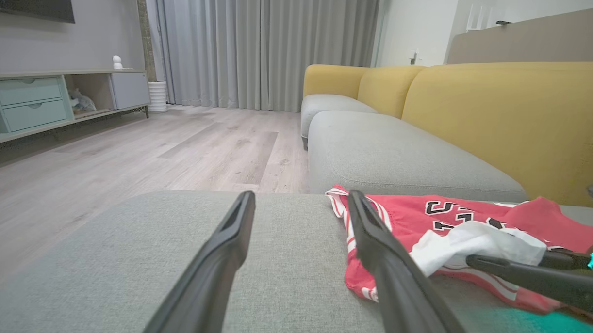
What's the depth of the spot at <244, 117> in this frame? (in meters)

2.97 m

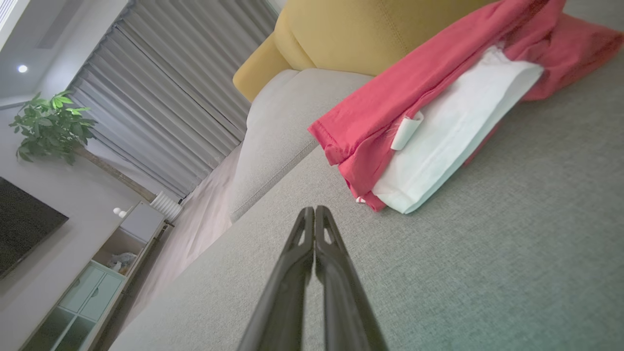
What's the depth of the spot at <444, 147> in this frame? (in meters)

0.17 m

